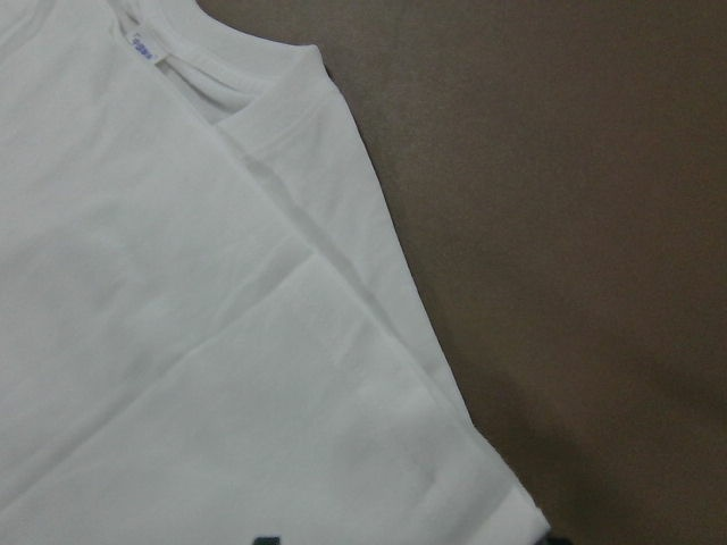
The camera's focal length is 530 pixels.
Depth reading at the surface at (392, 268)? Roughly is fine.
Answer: ~19 cm.
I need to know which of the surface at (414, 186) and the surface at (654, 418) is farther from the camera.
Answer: The surface at (414, 186).
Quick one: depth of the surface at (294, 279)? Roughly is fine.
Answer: ~20 cm.
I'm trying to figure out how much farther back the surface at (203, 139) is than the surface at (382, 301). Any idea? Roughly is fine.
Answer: ~4 cm.
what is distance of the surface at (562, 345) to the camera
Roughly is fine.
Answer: ~17 cm.
